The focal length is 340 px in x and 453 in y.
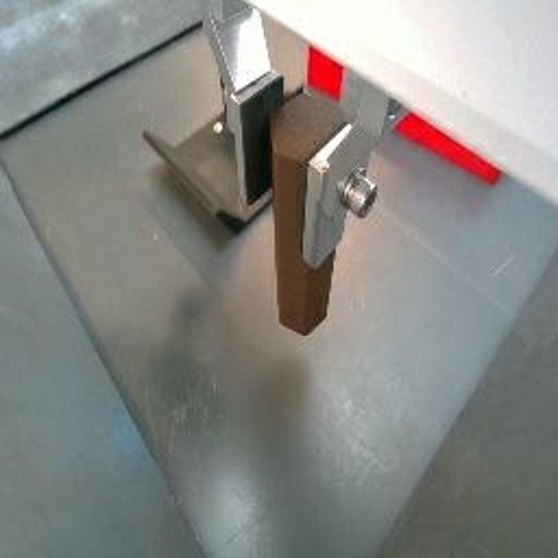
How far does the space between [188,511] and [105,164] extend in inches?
11.51

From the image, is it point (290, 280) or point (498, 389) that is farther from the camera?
point (498, 389)

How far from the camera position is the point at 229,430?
236 millimetres

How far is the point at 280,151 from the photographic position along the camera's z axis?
0.413 ft

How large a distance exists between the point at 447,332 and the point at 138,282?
10.14 inches

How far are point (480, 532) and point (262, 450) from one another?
0.415 ft

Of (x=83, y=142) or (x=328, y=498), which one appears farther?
(x=83, y=142)

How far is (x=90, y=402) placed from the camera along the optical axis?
0.223m

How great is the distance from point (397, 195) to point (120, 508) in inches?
11.59

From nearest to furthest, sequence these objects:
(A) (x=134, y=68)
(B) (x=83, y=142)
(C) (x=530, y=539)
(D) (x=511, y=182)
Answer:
(C) (x=530, y=539)
(D) (x=511, y=182)
(B) (x=83, y=142)
(A) (x=134, y=68)

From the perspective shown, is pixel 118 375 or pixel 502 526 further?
pixel 118 375

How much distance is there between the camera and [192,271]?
0.986ft

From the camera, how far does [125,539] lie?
0.583 ft

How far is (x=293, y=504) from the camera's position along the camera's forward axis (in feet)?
0.699

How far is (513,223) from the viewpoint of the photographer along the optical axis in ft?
1.001

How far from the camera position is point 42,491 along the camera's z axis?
0.565 feet

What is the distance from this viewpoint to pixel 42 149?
39.4 centimetres

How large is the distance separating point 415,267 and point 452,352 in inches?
2.44

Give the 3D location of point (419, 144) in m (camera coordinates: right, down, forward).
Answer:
(0.156, -0.107, 0.360)

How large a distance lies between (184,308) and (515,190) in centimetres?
32.0

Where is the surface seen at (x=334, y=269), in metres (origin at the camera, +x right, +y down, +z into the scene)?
(0.053, -0.006, 0.293)

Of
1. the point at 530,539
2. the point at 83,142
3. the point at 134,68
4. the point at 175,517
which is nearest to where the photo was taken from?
the point at 530,539

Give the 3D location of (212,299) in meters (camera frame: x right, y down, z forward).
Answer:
(-0.050, 0.013, 0.286)
